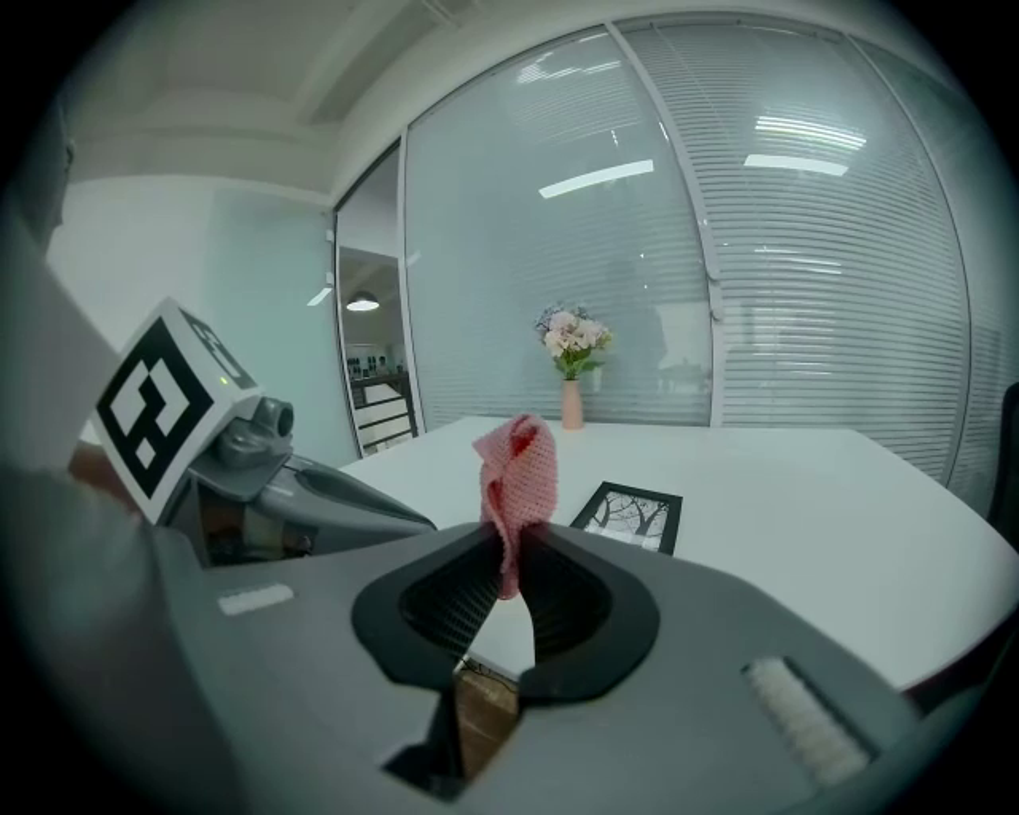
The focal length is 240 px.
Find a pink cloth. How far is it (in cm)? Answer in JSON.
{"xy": [518, 471], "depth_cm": 10.6}
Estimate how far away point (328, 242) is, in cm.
134.9
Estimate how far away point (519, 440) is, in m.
0.115
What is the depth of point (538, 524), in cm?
10.0
